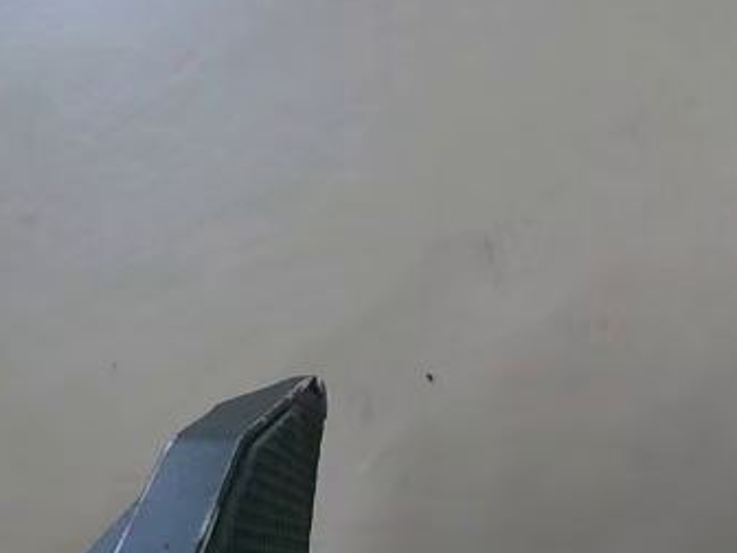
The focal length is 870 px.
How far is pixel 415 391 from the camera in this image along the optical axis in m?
0.140

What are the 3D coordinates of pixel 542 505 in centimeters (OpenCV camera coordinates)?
(2.4, 3.2, 11.8)

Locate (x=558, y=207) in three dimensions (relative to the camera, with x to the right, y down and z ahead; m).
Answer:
(0.036, -0.013, 0.161)

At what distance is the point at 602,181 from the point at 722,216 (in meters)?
0.024

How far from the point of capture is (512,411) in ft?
0.434

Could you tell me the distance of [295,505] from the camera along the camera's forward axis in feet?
0.290

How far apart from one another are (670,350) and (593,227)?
0.032 m

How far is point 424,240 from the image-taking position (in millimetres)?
163

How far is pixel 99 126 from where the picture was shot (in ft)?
0.663

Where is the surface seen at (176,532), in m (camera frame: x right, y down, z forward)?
(-0.015, 0.020, 0.067)

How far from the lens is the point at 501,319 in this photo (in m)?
0.146

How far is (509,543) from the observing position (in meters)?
0.115

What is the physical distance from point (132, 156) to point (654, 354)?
0.118m

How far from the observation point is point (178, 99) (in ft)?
0.664

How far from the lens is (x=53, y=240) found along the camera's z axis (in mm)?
180
